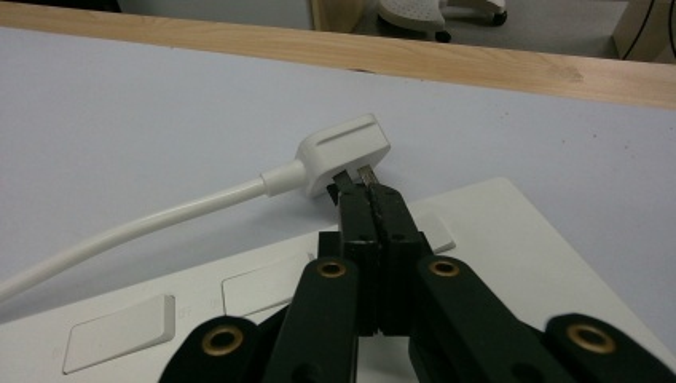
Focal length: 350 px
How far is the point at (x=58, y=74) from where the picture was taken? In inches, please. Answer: approximately 10.4 inches
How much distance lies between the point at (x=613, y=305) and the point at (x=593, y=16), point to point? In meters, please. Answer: approximately 2.163 meters
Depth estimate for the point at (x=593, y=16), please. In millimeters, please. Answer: approximately 1680 millimeters
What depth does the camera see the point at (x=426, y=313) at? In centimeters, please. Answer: approximately 6.4 centimeters
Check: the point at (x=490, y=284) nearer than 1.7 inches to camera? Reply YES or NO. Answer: NO
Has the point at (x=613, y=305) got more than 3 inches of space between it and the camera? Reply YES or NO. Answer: YES
